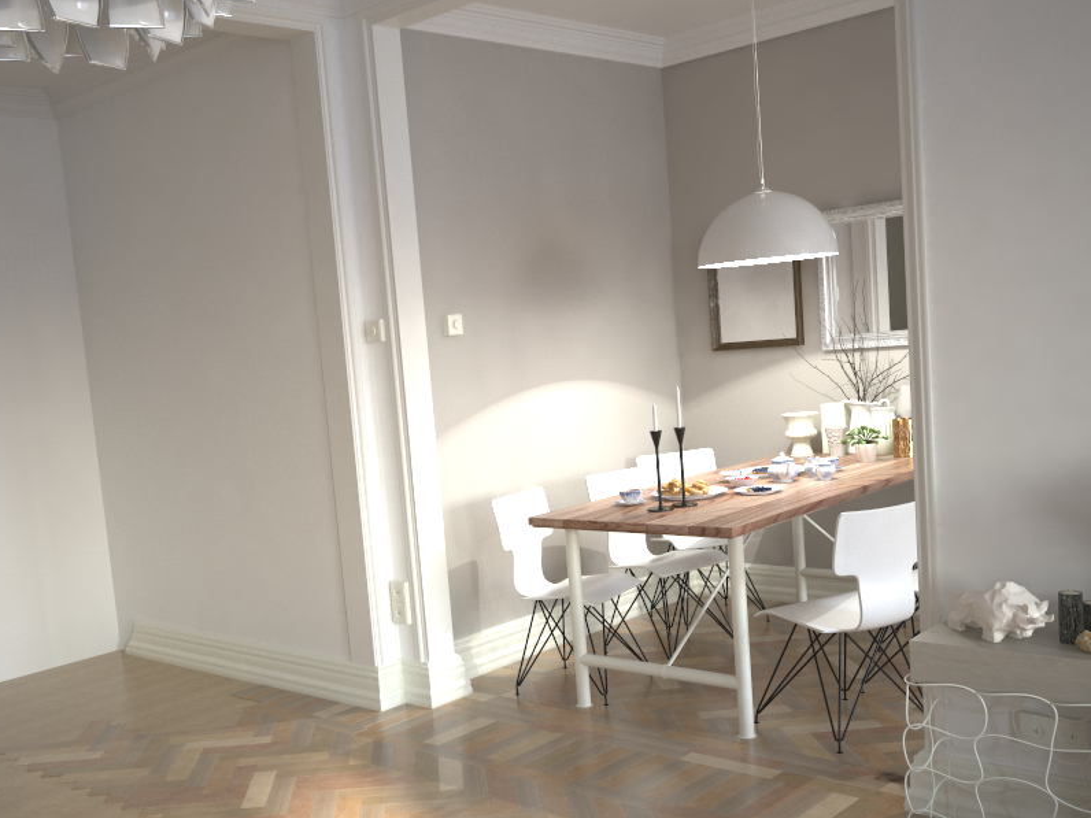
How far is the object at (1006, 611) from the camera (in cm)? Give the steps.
Edges: (946, 621), (1048, 603)
Actual size ≈ 25.4 cm
Size in pixels = sqrt((1048 - 946)^2 + (621 - 603)^2) = 104 px
Focal length ≈ 1220 px
Distance from the camera = focal length * actual size / size in pixels = 1220 * 25.4 / 104 = 298.0 cm
